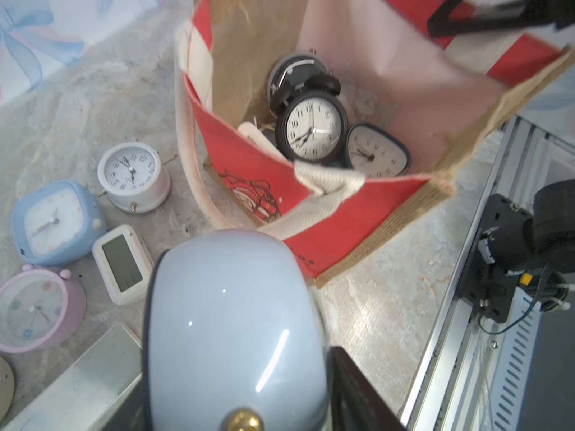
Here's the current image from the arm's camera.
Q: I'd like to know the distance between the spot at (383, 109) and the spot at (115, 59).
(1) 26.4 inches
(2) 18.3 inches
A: (2)
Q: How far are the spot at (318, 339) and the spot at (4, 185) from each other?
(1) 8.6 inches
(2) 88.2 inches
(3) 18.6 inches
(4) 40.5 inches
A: (3)
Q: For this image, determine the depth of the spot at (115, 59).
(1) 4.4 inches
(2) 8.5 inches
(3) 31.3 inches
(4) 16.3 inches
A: (4)
